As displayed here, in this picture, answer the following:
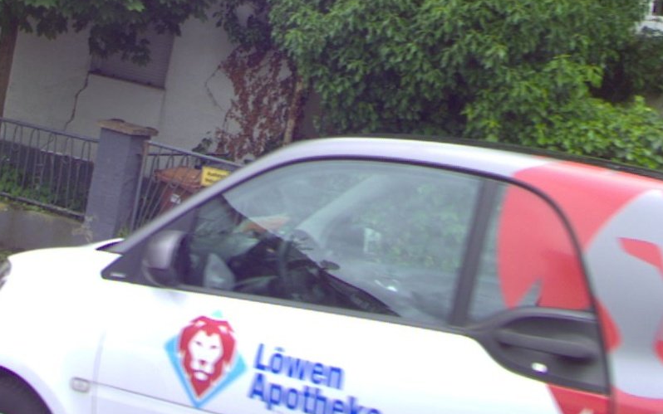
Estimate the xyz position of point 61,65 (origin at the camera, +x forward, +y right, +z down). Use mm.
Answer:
(9017, -3092, -1560)

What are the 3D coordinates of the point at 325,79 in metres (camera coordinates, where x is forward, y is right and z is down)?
(5.56, -0.05, -0.83)

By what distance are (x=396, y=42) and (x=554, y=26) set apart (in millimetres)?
928

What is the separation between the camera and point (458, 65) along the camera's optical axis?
201 inches

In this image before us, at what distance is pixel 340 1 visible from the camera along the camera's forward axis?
5670 millimetres

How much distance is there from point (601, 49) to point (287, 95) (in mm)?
3745

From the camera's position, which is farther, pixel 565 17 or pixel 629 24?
pixel 629 24

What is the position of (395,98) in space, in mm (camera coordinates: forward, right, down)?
(5498, 416, -695)

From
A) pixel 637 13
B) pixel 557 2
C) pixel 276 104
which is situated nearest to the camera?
pixel 557 2

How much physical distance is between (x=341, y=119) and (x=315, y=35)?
0.61 metres

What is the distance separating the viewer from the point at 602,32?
17.4 feet

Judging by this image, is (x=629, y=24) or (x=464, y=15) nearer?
(x=464, y=15)

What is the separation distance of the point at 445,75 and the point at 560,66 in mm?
668

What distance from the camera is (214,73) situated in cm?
875

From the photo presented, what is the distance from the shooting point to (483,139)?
5357 millimetres

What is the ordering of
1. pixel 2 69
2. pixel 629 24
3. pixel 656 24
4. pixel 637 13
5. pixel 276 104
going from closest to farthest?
pixel 629 24 < pixel 637 13 < pixel 656 24 < pixel 2 69 < pixel 276 104

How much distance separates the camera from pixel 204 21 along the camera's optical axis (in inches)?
298

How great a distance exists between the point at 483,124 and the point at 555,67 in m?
0.54

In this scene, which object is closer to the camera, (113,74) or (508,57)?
(508,57)

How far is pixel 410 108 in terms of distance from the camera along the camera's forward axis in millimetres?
5456

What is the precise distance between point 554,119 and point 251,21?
4149 millimetres

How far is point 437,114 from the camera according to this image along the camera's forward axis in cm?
583

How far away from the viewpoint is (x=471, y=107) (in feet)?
18.9
